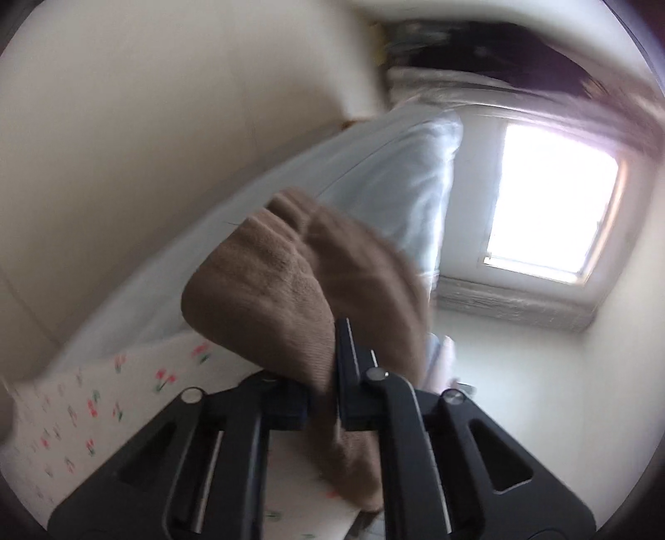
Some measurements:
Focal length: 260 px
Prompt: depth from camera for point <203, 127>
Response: Approximately 41.6 centimeters.

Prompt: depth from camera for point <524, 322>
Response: Approximately 216.3 centimeters.

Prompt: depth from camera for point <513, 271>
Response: Approximately 205.1 centimeters.

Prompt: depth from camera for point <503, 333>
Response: Approximately 224.5 centimeters.

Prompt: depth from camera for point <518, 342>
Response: Approximately 210.6 centimeters.

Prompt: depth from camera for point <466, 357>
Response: Approximately 217.1 centimeters.

